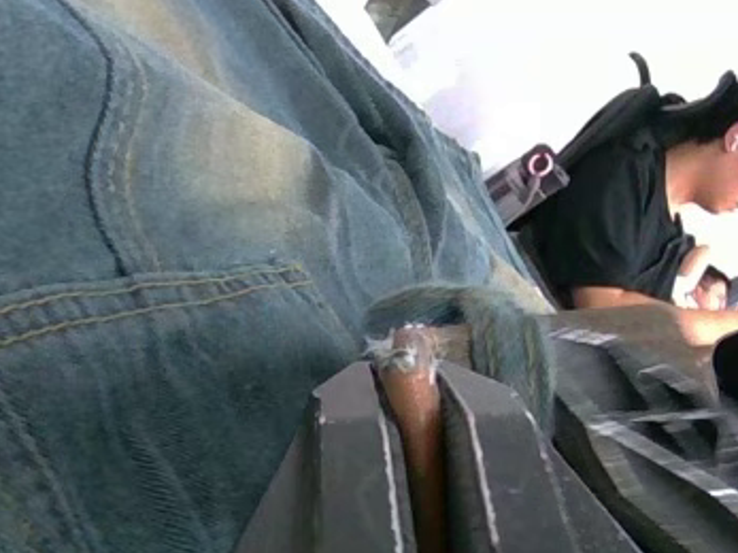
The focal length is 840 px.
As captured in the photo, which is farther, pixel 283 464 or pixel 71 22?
pixel 71 22

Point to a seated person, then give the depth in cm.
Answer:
[656, 213], 130.2 cm

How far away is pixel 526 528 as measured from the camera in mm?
66

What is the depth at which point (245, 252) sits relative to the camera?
0.205 meters

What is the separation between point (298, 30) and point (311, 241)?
183 millimetres

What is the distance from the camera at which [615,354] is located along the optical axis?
0.443ft

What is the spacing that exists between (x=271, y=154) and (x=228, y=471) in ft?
0.460

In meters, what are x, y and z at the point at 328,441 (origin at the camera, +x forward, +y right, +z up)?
(0.074, -0.004, -0.015)

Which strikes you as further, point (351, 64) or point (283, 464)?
point (351, 64)

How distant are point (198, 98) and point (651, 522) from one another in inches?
6.61

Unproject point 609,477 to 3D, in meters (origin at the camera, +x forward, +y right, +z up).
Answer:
(0.116, 0.033, -0.028)

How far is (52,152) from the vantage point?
161 millimetres

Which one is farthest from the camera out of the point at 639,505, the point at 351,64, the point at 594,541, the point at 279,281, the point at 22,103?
the point at 351,64

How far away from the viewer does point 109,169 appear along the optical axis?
0.573ft

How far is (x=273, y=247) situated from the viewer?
223mm

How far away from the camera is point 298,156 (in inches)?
11.46

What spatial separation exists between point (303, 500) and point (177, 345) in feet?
0.304

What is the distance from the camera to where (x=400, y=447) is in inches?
2.99
